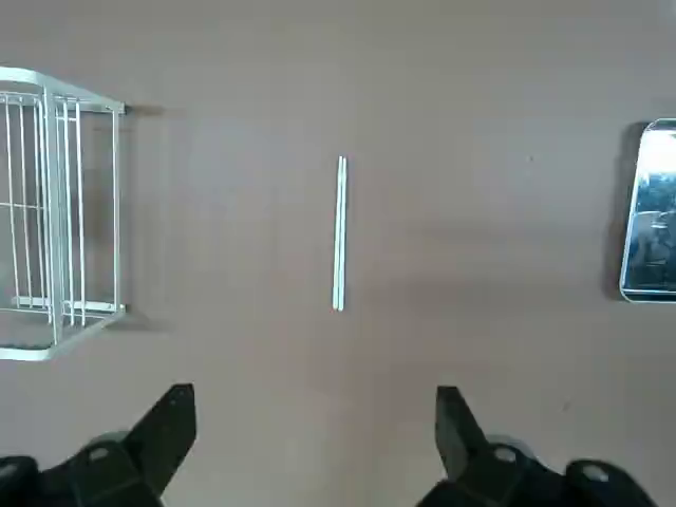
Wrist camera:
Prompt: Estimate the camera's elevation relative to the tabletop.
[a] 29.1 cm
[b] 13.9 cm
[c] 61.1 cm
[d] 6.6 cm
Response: c

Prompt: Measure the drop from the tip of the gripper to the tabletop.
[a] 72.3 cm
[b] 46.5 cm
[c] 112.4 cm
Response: b

